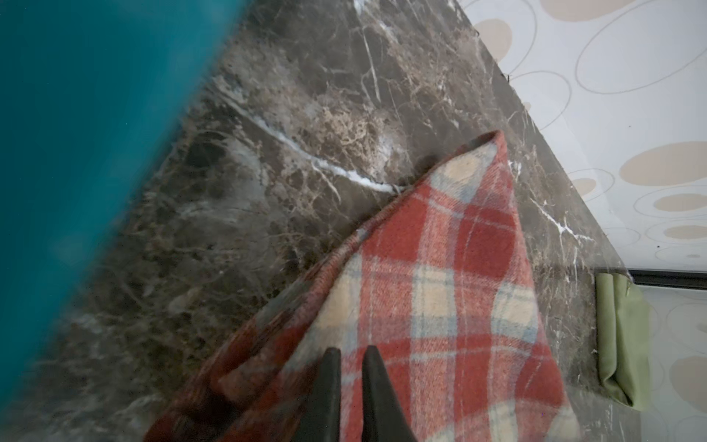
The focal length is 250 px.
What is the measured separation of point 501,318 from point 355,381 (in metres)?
0.14

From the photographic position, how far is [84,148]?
3.38 inches

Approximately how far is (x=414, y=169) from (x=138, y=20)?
161 millimetres

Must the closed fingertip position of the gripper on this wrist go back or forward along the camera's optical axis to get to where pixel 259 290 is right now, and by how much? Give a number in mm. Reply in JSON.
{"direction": "forward", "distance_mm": 22}

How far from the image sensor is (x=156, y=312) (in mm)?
94

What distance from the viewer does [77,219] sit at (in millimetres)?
84

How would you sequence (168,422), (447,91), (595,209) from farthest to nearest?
(595,209), (447,91), (168,422)

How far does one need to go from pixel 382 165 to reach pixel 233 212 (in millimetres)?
97

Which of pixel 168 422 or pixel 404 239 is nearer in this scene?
pixel 168 422

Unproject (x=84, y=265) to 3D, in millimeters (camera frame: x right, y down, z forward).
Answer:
(-91, 14, 84)

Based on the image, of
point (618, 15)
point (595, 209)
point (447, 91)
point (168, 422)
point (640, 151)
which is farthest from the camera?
point (595, 209)

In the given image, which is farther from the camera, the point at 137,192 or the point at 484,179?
the point at 484,179

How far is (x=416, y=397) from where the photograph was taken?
14.2 centimetres

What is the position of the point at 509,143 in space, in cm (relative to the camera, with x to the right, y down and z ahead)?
(17.7, -8.2, 27.7)

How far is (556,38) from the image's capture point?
27.9cm

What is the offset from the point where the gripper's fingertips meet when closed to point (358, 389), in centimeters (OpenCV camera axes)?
(0.4, 2.7, 2.8)

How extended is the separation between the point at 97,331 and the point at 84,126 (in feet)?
0.22

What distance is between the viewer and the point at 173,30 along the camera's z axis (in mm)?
103

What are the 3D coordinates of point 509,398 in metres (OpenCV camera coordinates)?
(0.128, 0.133, 0.199)

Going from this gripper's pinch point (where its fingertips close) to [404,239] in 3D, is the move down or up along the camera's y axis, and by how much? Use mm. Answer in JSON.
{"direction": "up", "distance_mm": 41}

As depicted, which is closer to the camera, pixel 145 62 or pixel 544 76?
pixel 145 62

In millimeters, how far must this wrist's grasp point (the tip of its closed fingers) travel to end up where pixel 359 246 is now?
53

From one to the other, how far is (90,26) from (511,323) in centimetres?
29.2

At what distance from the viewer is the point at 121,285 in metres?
0.09

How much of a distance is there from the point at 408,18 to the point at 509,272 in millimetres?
207

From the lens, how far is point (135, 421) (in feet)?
0.29

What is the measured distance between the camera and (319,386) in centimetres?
7.3
